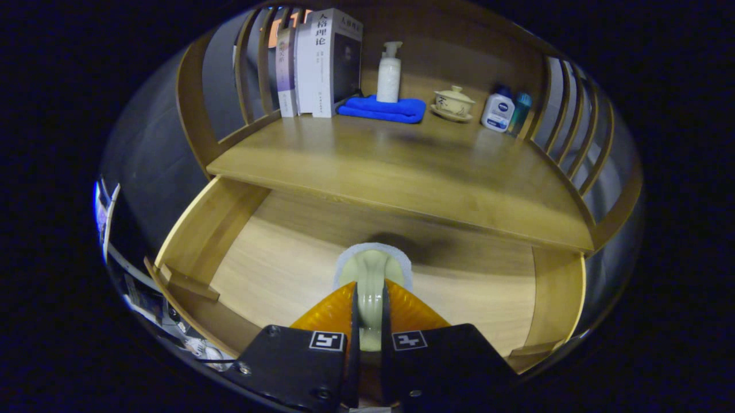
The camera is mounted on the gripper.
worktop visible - Yes.
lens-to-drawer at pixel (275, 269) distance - 20.0 centimetres.
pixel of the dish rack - Not found.
